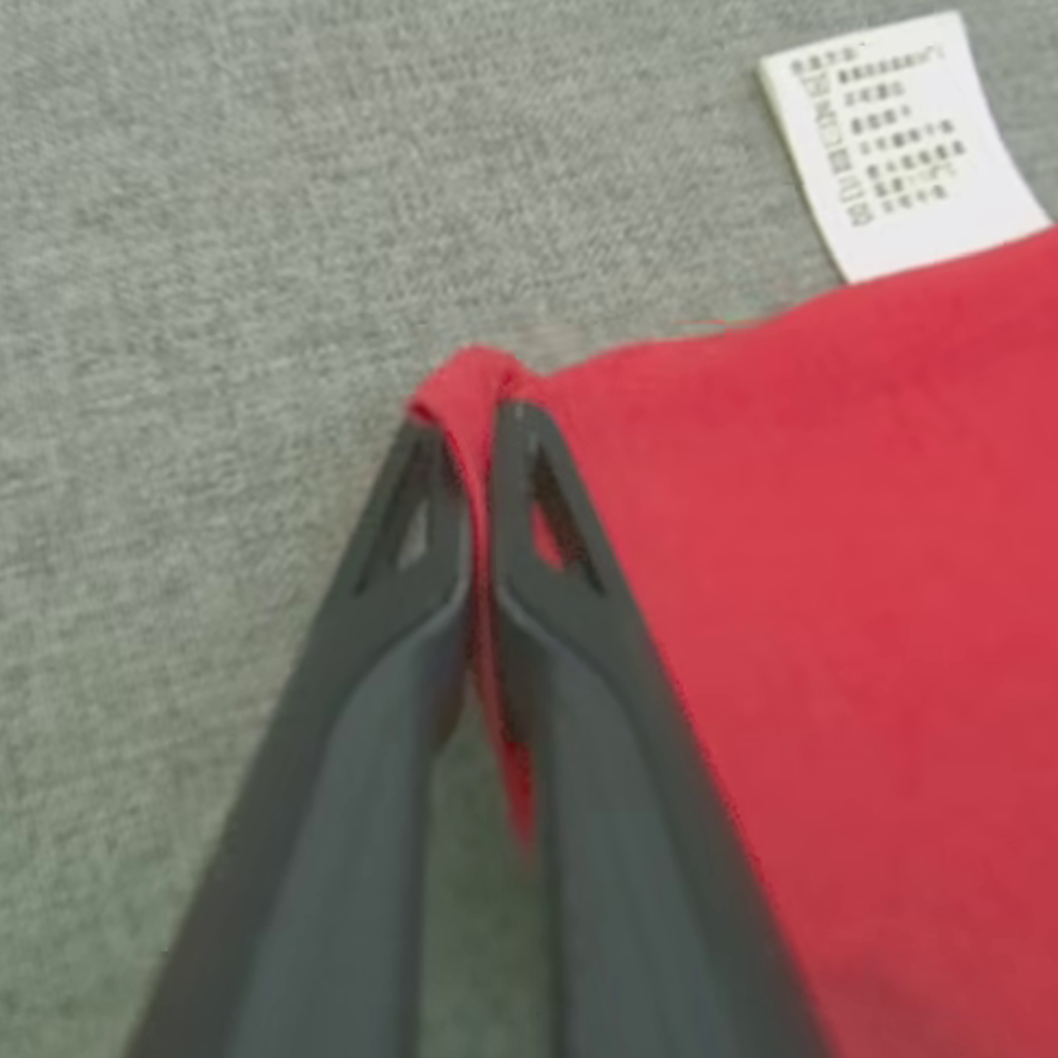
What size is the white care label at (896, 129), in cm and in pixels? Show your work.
Actual size: about 3.0 cm
Edge pixels: (859, 32), (945, 258)
Apparent size = sqrt((945 - 859)^2 + (258 - 32)^2) = 242 px
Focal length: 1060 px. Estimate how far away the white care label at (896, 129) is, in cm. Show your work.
Depth = focal length * actual size / apparent size = 1060 * 3.0 / 242 = 13.1 cm
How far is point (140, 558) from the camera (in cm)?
10.2
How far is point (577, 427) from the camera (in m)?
0.11
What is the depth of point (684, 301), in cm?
11.5
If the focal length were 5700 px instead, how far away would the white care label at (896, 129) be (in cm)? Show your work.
Depth = focal length * actual size / apparent size = 5700 * 3.0 / 242 = 70.7 cm
